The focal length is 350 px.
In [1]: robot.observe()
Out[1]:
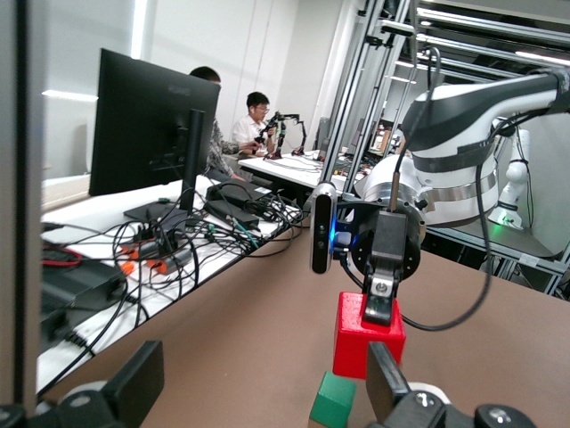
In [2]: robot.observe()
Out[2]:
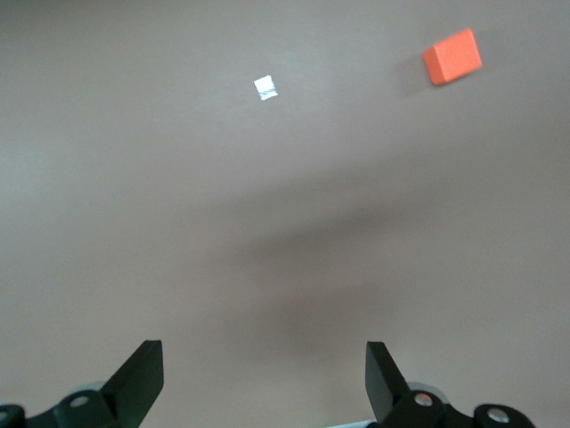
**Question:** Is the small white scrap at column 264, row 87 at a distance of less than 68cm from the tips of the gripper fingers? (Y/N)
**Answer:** Y

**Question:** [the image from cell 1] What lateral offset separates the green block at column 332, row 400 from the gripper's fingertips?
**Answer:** right 7.1cm

